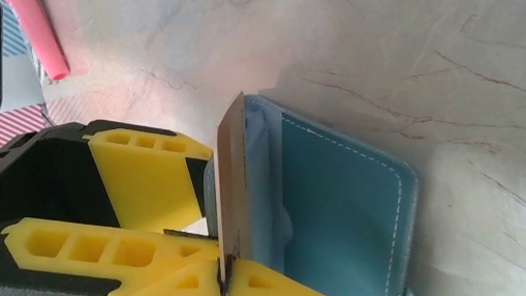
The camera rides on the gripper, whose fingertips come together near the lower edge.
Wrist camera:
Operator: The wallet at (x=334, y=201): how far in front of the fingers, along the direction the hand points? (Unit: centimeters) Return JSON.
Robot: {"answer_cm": 4.8}
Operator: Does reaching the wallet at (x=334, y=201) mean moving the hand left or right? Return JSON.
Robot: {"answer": "right"}
